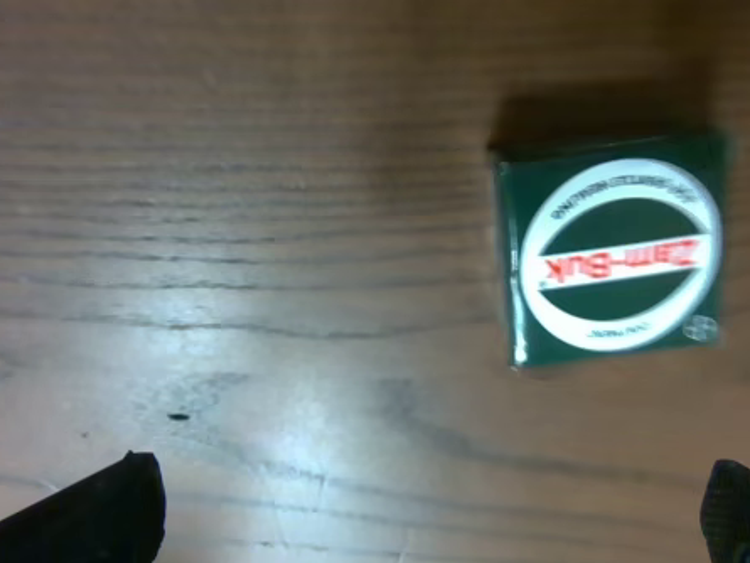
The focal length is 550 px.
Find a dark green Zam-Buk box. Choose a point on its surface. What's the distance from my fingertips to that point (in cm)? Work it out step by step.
Where the fingertips would meet: at (430, 501), depth ≈ 9.5 cm
Dark green Zam-Buk box: at (610, 204), depth ≈ 14.5 cm
Ahead = object depth - fingertip depth = 14.5 - 9.5 = 5.0 cm
Right of the fingertips ≈ 4.8 cm
Down from the fingertips ≈ -6.0 cm
Total distance = sqrt(ahead^2 + right^2 + down^2) = sqrt(5.0^2 + 4.8^2 + (-6.0)^2) = 9.2 cm
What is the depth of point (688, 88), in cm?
16.2
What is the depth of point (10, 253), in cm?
16.6
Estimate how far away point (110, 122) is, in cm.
15.5
